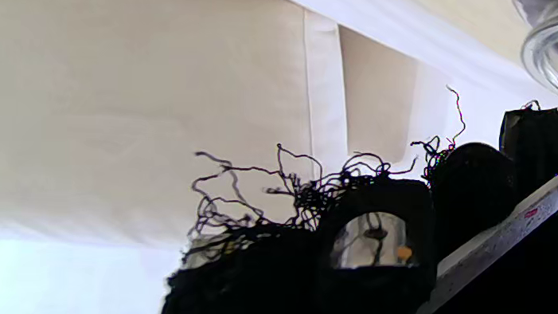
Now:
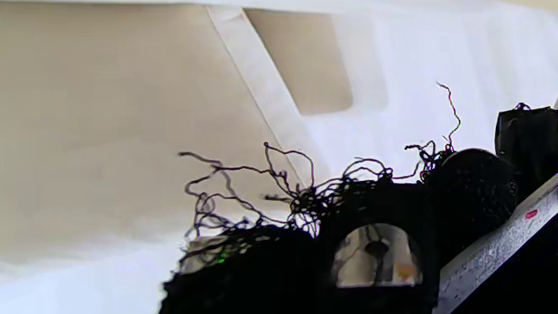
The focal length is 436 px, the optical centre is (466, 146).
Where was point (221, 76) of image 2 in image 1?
[288, 86]
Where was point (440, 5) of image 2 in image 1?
[520, 88]
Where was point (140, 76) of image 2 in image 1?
[209, 56]
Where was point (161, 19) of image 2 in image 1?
[256, 7]
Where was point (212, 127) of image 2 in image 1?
[256, 135]
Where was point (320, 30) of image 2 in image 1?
[402, 76]
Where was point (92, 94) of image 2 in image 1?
[152, 58]
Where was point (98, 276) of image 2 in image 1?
[62, 260]
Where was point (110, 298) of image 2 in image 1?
[63, 289]
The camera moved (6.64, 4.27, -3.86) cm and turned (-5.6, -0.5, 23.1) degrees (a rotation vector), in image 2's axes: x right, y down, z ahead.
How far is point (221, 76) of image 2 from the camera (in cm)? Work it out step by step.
In image 1: (288, 86)
Lens distortion: small
Corrected for the turn = (288, 86) rotated by (5.6, 0.5, -23.1) degrees = (273, 118)
Disparity in x = 273 - 221 = 52 px
Pixels from centre = 273 - 466 = -193 px
Depth = (focal length × move right - pixels from centre × move ahead) / disparity = (436 × 6.64 - (-193) × (-3.86)) / 52 = (2895.04 - 744.98) / 52 = 2150.06 / 52 = 41.3 cm
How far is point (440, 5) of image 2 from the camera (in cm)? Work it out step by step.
In image 1: (520, 88)
Lens distortion: small
Corrected for the turn = (520, 88) rotated by (5.6, 0.5, -23.1) degrees = (489, 27)
Disparity in x = 489 - 440 = 49 px
Pixels from centre = 489 - 466 = 23 px
Depth = (focal length × move right - pixels from centre × move ahead) / disparity = (436 × 6.64 - 23 × (-3.86)) / 49 = (2895.04 - (-88.78)) / 49 = 2983.82 / 49 = 60.9 cm
